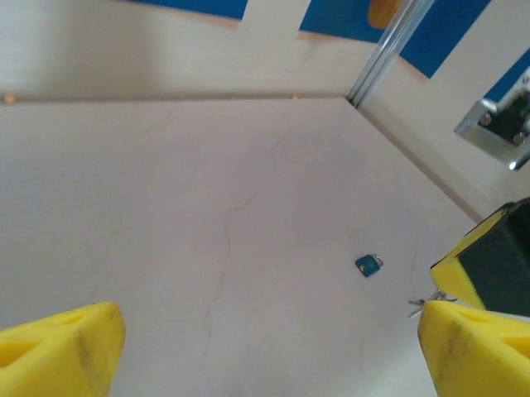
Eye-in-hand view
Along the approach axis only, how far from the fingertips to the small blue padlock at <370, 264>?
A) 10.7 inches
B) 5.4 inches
A
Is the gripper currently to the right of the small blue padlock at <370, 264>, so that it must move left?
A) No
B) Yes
A
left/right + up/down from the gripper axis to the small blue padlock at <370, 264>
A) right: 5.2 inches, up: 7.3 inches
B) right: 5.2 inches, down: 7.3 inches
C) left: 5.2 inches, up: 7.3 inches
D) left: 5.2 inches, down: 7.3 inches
B
